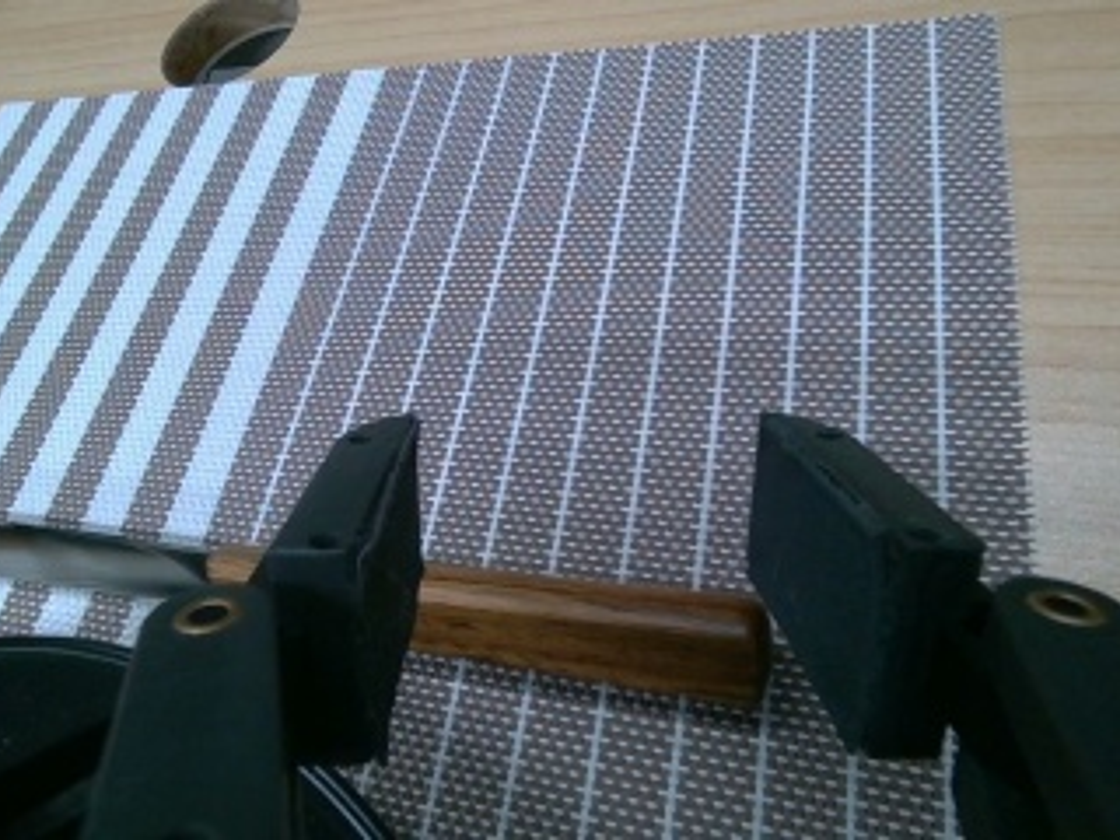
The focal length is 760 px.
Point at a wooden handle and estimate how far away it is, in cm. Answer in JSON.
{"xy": [642, 638], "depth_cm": 9.5}
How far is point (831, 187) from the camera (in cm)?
15.9
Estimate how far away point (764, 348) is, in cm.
14.7
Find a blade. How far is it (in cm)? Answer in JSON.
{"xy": [26, 551], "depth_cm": 16.9}
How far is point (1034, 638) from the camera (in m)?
0.06
